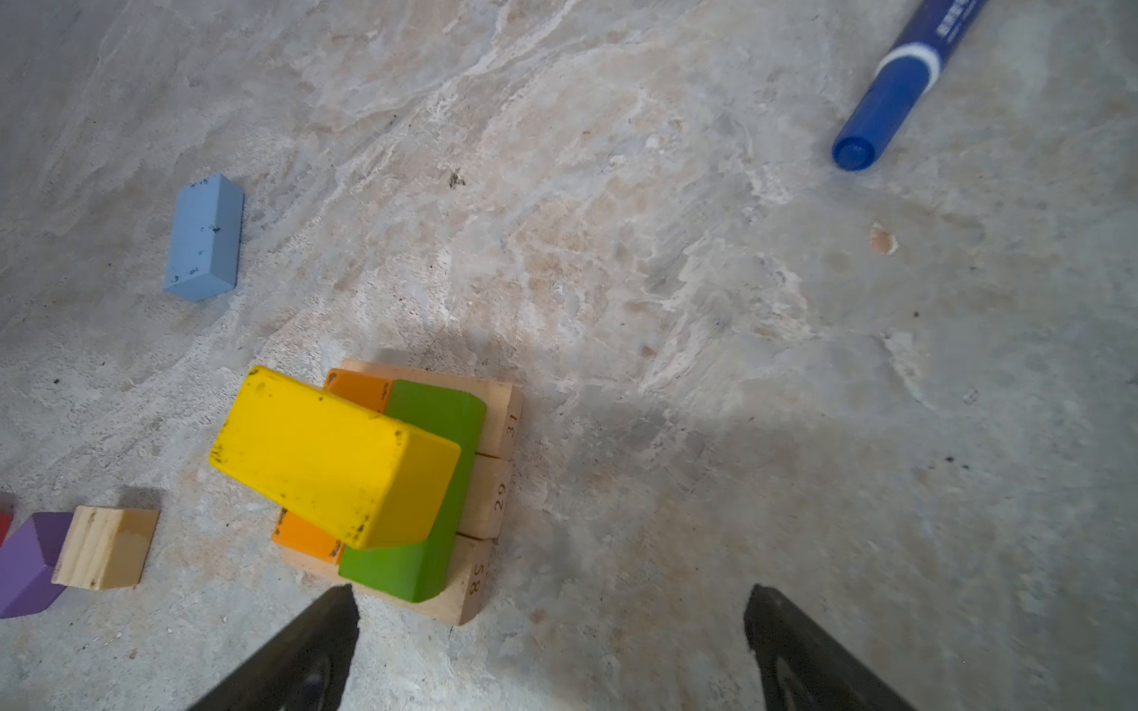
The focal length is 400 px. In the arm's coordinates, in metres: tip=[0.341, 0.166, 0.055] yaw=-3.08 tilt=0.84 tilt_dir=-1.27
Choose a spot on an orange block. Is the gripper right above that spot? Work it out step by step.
Orange block: at (294, 534)
Going straight down, the gripper lands at: (575, 589)
Error right in the image ≈ -0.087 m
Error up in the image ≈ 0.017 m
Image right, in the arm's axes = (cos(yaw), sin(yaw)) = (cos(-3.08), sin(-3.08)) = (-0.998, -0.062)
Image up, in the arm's axes = (-sin(yaw), cos(yaw)) = (0.062, -0.998)
Move = error right * image right + error up * image up = -0.087 * (-0.998, -0.062) + 0.017 * (0.062, -0.998) = (0.088, -0.012) m
Target = tip + move = (0.341, 0.166) + (0.088, -0.012) = (0.429, 0.154) m
Distance to move = sqrt(0.088^2 + (-0.012)^2) = 0.089 m
Lined up (within 0.02 m)? 0.089 >= 0.02, so no
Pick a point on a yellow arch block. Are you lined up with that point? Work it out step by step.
Yellow arch block: at (345, 465)
Going straight down, the gripper lands at: (575, 589)
Error right in the image ≈ -0.045 m
Error up in the image ≈ 0.032 m
Image right, in the arm's axes = (cos(yaw), sin(yaw)) = (cos(-3.08), sin(-3.08)) = (-0.998, -0.062)
Image up, in the arm's axes = (-sin(yaw), cos(yaw)) = (0.062, -0.998)
Move = error right * image right + error up * image up = -0.045 * (-0.998, -0.062) + 0.032 * (0.062, -0.998) = (0.047, -0.029) m
Target = tip + move = (0.341, 0.166) + (0.047, -0.029) = (0.388, 0.137) m
Distance to move = sqrt(0.047^2 + (-0.029)^2) = 0.055 m
Lined up (within 0.02 m)? 0.055 >= 0.02, so no
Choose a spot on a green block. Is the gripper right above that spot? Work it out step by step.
Green block: at (405, 571)
Going straight down, the gripper lands at: (575, 589)
Error right in the image ≈ -0.045 m
Error up in the image ≈ 0.008 m
Image right, in the arm's axes = (cos(yaw), sin(yaw)) = (cos(-3.08), sin(-3.08)) = (-0.998, -0.062)
Image up, in the arm's axes = (-sin(yaw), cos(yaw)) = (0.062, -0.998)
Move = error right * image right + error up * image up = -0.045 * (-0.998, -0.062) + 0.008 * (0.062, -0.998) = (0.045, -0.005) m
Target = tip + move = (0.341, 0.166) + (0.045, -0.005) = (0.386, 0.161) m
Distance to move = sqrt(0.045^2 + (-0.005)^2) = 0.045 m
Lined up (within 0.02 m)? 0.045 >= 0.02, so no
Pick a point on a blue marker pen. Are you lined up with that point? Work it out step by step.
Blue marker pen: at (910, 67)
Going straight down, the gripper lands at: (575, 589)
Error right in the image ≈ 0.124 m
Error up in the image ≈ 0.155 m
Image right, in the arm's axes = (cos(yaw), sin(yaw)) = (cos(-3.08), sin(-3.08)) = (-0.998, -0.062)
Image up, in the arm's axes = (-sin(yaw), cos(yaw)) = (0.062, -0.998)
Move = error right * image right + error up * image up = 0.124 * (-0.998, -0.062) + 0.155 * (0.062, -0.998) = (-0.114, -0.162) m
Target = tip + move = (0.341, 0.166) + (-0.114, -0.162) = (0.227, 0.004) m
Distance to move = sqrt((-0.114)^2 + (-0.162)^2) = 0.198 m
Lined up (within 0.02 m)? 0.198 >= 0.02, so no
